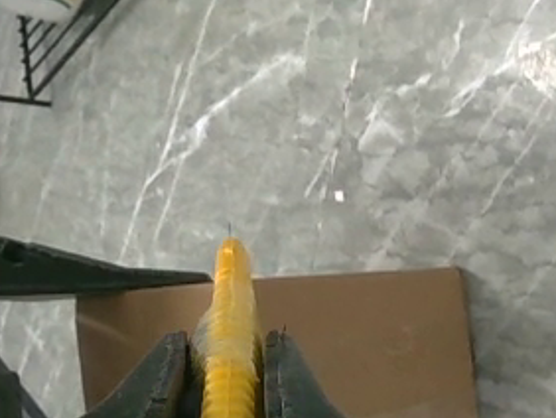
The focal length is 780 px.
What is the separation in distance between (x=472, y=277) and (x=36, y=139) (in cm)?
43.8

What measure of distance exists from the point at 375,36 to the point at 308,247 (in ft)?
0.330

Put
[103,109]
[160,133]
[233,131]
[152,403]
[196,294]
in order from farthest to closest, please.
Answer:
[103,109] → [160,133] → [233,131] → [196,294] → [152,403]

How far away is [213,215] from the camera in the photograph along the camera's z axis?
0.430 metres

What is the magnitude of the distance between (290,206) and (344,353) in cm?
14.1

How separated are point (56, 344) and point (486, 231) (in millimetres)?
407

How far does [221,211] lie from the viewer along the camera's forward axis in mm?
425

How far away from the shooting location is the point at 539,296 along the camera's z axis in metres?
0.274

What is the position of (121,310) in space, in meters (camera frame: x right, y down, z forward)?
(-0.056, 0.036, 0.274)

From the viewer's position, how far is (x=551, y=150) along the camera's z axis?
0.273 metres

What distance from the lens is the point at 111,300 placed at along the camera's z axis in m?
0.279

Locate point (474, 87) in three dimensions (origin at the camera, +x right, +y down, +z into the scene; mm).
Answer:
(74, -46, 299)

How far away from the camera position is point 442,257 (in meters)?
0.307

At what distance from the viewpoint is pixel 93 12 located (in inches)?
21.61

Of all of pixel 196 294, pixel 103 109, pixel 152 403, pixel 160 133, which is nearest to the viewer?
pixel 152 403

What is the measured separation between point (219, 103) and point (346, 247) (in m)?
0.126

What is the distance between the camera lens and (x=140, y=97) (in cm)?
49.9

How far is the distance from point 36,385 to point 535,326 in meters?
0.471

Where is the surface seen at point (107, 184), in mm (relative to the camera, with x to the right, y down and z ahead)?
(-117, -17, 532)

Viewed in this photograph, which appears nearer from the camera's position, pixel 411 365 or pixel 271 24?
pixel 411 365

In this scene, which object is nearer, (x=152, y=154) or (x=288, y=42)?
(x=288, y=42)

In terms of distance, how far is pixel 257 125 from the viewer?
1.321ft

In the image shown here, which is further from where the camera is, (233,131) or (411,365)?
(233,131)
